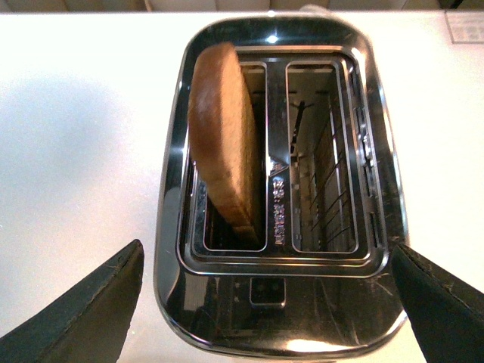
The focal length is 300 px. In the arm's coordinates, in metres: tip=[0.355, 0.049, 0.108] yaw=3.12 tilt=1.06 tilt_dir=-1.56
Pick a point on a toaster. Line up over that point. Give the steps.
Toaster: at (308, 294)
Going straight down, the gripper lands at: (261, 295)
Error right in the picture ≈ 0.026 m
Error up in the picture ≈ 0.001 m
Picture right, in the arm's axes = (cos(yaw), sin(yaw)) = (cos(3.12), sin(3.12)) = (-1.000, 0.022)
Picture up, in the arm's axes = (-sin(yaw), cos(yaw)) = (-0.022, -1.000)
Move = error right * picture right + error up * picture up = 0.026 * (-1.000, 0.022) + 0.001 * (-0.022, -1.000) = (-0.026, 0.000) m
New position = tip + move = (0.355, 0.049) + (-0.026, 0.000) = (0.329, 0.049) m
Length of the move = sqrt((-0.026)^2 + 0.000^2) = 0.026 m
Already lined up (within 0.02 m)? 0.026 >= 0.02, so no
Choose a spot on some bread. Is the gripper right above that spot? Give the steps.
Bread: at (222, 138)
Going straight down, the gripper lands at: (261, 295)
Error right in the picture ≈ -0.020 m
Error up in the picture ≈ 0.073 m
Picture right, in the arm's axes = (cos(yaw), sin(yaw)) = (cos(3.12), sin(3.12)) = (-1.000, 0.022)
Picture up, in the arm's axes = (-sin(yaw), cos(yaw)) = (-0.022, -1.000)
Move = error right * picture right + error up * picture up = -0.020 * (-1.000, 0.022) + 0.073 * (-0.022, -1.000) = (0.018, -0.073) m
New position = tip + move = (0.355, 0.049) + (0.018, -0.073) = (0.373, -0.024) m
Length of the move = sqrt(0.018^2 + (-0.073)^2) = 0.075 m
Lined up (within 0.02 m)? 0.075 >= 0.02, so no
